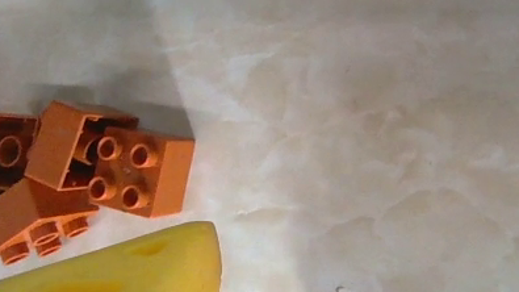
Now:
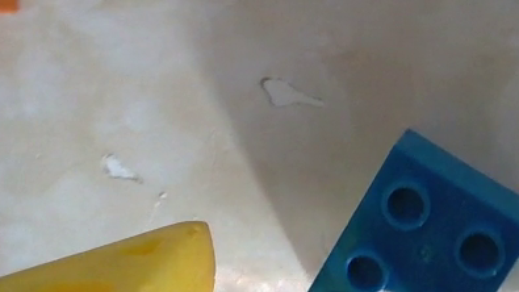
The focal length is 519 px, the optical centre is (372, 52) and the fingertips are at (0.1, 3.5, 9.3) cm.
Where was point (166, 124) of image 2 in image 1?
out of view
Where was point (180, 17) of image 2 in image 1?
[289, 236]
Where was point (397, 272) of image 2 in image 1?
out of view
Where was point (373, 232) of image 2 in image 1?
out of view
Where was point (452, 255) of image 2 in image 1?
out of view
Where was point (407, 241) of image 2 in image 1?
out of view
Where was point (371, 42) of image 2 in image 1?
[411, 275]
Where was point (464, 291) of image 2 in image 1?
out of view
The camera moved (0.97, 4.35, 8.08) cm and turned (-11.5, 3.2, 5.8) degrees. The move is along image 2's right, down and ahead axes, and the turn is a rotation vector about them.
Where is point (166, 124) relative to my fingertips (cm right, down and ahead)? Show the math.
Same point in image 1: out of view, so can't triangulate
Depth ≈ 13.5 cm
Right of the camera = (x - centre x) · depth / focal length = (166 - 372) · 13.5 / 519 = -5.4 cm
Down from the camera = (y - centre y) · depth / focal length = (124 - 52) · 13.5 / 519 = 1.9 cm
Offset = (right, down, depth) - fingertips = (-5.4, 1.9, 13.5) - (0.1, 3.5, 9.3) = (-5.5, -1.6, 4.2) cm
Between the fingers? no
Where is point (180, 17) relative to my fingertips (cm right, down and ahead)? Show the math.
Same point in image 1: (289, 236)
Lens distortion: small
With the camera's turn undone = (289, 236) rotated by (11.5, -3.2, -5.8) degrees = (277, 135)
Parallax in y = 135 - 17 = 118 px
Pixels from centre = 135 - 52 = 83 px
Depth = (focal length · move down - pixels from centre · move ahead) / parallax = (519 · 4.35 - 83 · 8.08) / 118 = (2257.65 - 670.64) / 118 = 1587.01 / 118 = 13.4 cm
Right of the camera = (x - centre x) · depth / focal length = (180 - 372) · 13.4 / 519 = -5.0 cm
Down from the camera = (y - centre y) · depth / focal length = (17 - 52) · 13.4 / 519 = -0.9 cm
Offset = (right, down, depth) - fingertips = (-5.0, -0.9, 13.4) - (0.1, 3.5, 9.3) = (-5.1, -4.4, 4.1) cm
Between the fingers? no
